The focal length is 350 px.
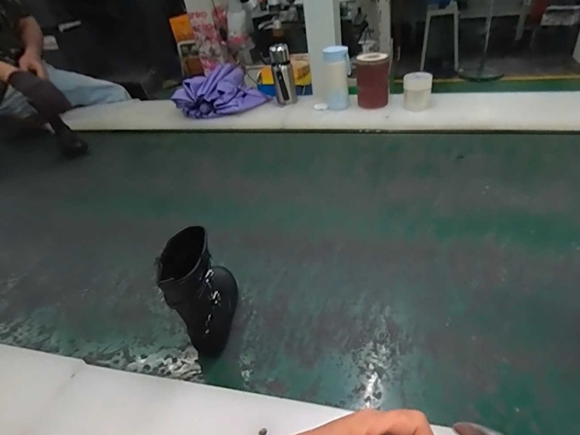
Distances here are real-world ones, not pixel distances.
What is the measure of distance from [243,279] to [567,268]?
565 mm

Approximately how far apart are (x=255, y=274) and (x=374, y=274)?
0.725ft

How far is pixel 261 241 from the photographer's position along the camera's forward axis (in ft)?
2.47

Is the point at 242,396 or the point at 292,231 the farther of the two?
the point at 292,231

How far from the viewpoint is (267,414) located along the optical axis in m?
0.44

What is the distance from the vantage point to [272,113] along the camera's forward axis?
1.24m

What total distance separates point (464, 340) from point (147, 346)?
1.588ft

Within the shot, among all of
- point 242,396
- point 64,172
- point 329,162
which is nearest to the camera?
point 242,396

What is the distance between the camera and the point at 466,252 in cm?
61.3

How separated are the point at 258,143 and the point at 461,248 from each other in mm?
681

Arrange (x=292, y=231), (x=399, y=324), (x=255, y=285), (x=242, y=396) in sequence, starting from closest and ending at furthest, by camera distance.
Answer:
(x=242, y=396), (x=399, y=324), (x=255, y=285), (x=292, y=231)

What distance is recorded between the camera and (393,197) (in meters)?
0.80

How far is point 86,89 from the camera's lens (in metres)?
1.58

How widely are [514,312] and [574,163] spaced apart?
0.52 m

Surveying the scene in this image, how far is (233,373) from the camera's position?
0.52 metres

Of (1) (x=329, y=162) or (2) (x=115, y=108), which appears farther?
(2) (x=115, y=108)

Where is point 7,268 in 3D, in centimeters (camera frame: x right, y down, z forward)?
(-67.9, 12.4, 94.0)

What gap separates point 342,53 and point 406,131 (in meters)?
0.31

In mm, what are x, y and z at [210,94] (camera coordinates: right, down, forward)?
(-265, -419, 1241)

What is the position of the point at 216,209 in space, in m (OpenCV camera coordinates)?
(-0.170, -0.018, 0.866)

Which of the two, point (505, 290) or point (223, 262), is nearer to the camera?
point (505, 290)

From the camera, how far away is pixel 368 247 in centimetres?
67.9

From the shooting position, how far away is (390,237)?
689 millimetres
